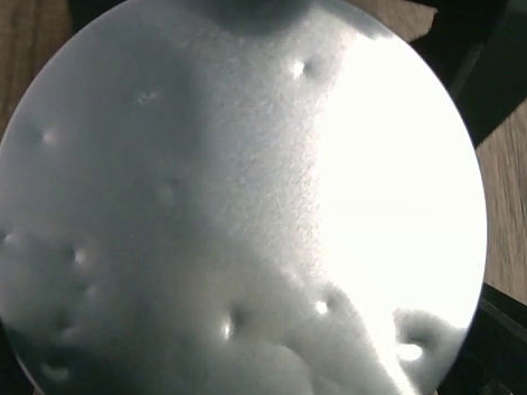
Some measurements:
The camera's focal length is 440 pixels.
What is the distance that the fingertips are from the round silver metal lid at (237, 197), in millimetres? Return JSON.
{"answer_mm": 34}

